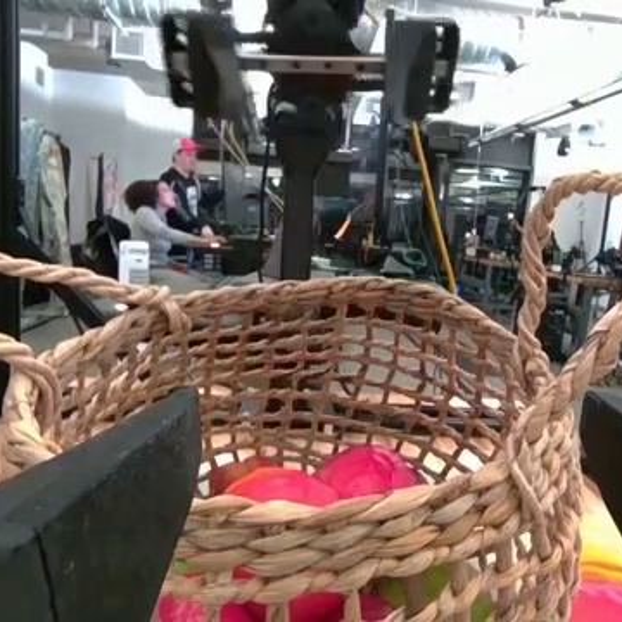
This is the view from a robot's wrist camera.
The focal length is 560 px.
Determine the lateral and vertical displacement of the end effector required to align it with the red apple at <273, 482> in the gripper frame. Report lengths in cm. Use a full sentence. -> The planar move that aligns the end effector with the red apple at <273, 482> is 4.9 centimetres to the left and 12.5 centimetres down.
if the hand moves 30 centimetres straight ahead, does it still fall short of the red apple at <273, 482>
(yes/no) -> no
